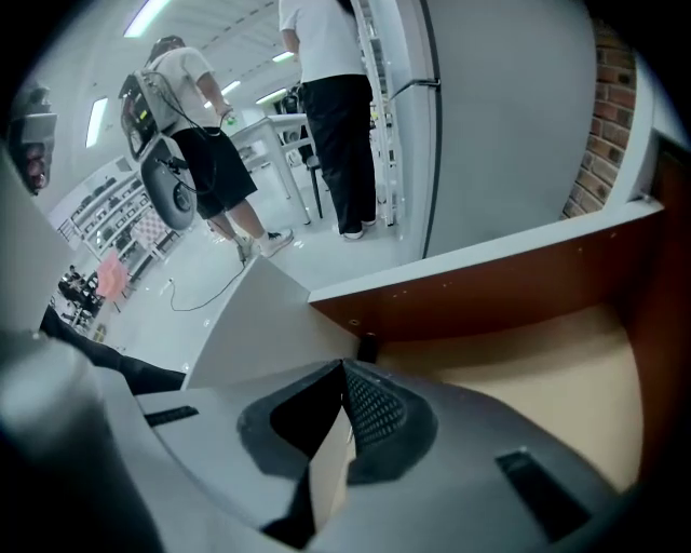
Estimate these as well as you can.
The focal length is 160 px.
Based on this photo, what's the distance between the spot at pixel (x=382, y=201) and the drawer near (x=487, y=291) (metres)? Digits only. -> 1.08
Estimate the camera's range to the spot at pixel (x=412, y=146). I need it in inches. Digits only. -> 12
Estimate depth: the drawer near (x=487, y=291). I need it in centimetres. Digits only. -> 8
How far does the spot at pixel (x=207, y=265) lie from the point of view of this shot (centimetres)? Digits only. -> 123
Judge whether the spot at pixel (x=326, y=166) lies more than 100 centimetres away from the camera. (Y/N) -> N.
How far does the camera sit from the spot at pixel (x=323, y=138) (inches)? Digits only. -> 25
